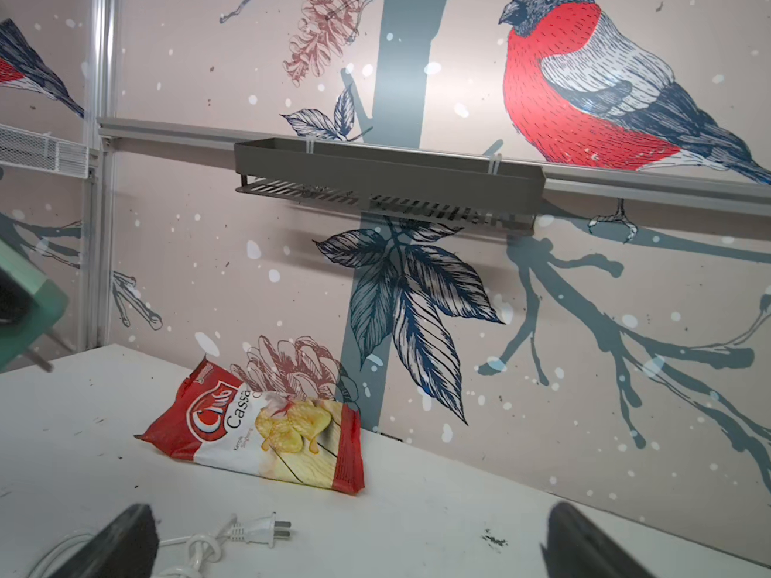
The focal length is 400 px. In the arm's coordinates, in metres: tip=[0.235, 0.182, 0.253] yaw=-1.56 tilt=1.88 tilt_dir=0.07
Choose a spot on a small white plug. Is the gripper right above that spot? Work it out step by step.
Small white plug: at (260, 530)
Where the gripper would land: below the image
Gap right in the image: about -0.052 m
Gap up in the image: about 0.271 m
Image right, in the arm's axes = (cos(yaw), sin(yaw)) = (cos(-1.56), sin(-1.56)) = (0.011, -1.000)
Image up, in the arm's axes = (-sin(yaw), cos(yaw)) = (1.000, 0.011)
Move = gap right * image right + gap up * image up = -0.052 * (0.011, -1.000) + 0.271 * (1.000, 0.011) = (0.270, 0.055) m
New position = tip + move = (0.235, 0.182) + (0.270, 0.055) = (0.505, 0.237) m
Length of the move = sqrt(0.270^2 + 0.055^2) = 0.276 m
Lined up (within 0.02 m)? 0.276 >= 0.02, so no
